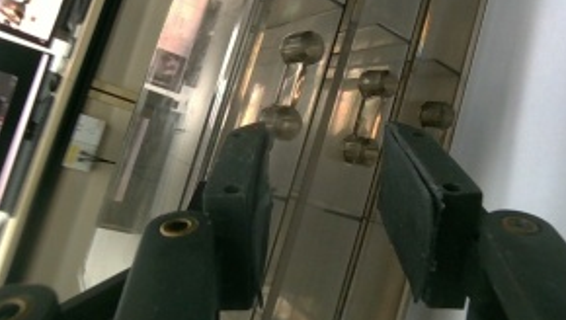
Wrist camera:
depth of the surface at (x=221, y=233)	3.0 inches
depth of the surface at (x=297, y=57)	5.6 inches
depth of the surface at (x=533, y=77)	6.3 inches
depth of the surface at (x=463, y=209)	2.9 inches
